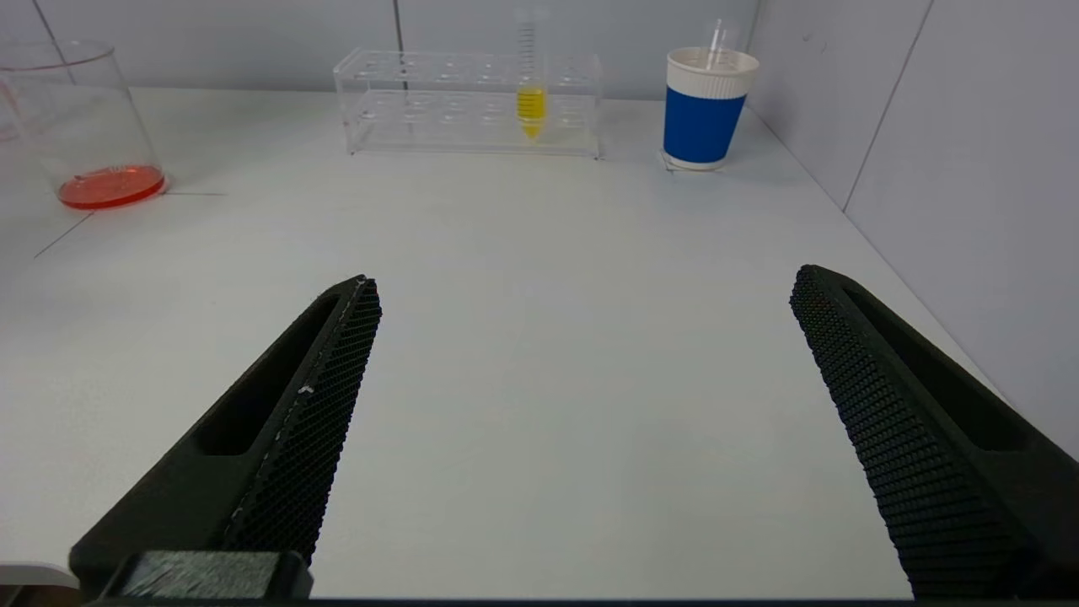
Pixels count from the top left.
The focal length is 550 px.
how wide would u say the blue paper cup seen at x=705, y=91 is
6.2 cm

